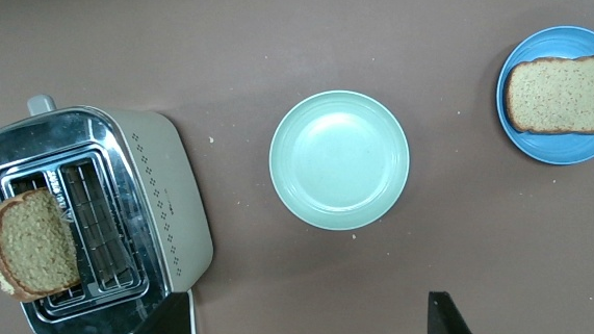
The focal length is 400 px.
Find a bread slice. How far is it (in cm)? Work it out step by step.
Location: (553, 92)
Edge pixels: (554, 57), (554, 133)
Size in the image = 133 - 57 = 76 px
Physical size ~ 10.9 cm
Depth = focal length * physical size / size in the image = 400 * 10.9 / 76 = 57.4 cm
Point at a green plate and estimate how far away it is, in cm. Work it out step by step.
Location: (338, 159)
Edge pixels: (269, 160), (408, 160)
Size in the image = 408 - 269 = 139 px
Physical size ~ 19.7 cm
Depth = focal length * physical size / size in the image = 400 * 19.7 / 139 = 56.7 cm
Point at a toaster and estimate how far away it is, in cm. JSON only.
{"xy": [114, 167], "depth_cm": 41.0}
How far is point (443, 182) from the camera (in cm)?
60.2
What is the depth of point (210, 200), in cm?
59.7
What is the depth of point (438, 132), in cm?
59.9
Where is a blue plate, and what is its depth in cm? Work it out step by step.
Location: (569, 42)
Edge pixels: (564, 26), (564, 163)
Size in the image = 163 - 26 = 137 px
Physical size ~ 19.9 cm
Depth = focal length * physical size / size in the image = 400 * 19.9 / 137 = 58.1 cm
